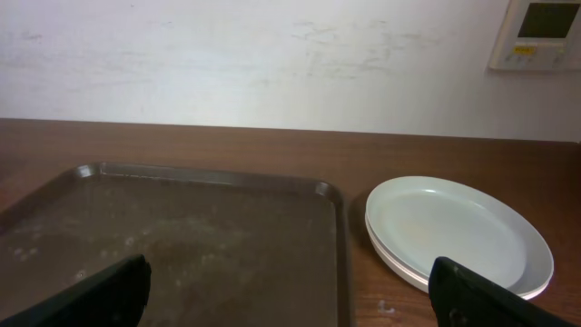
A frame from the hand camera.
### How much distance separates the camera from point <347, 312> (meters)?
~0.255 m

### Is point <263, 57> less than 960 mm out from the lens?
yep

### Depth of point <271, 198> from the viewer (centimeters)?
~40.7 cm

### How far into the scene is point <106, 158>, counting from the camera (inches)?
~19.7 in

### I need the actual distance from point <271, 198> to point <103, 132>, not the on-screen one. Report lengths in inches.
~16.4 in

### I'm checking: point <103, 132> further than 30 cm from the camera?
yep

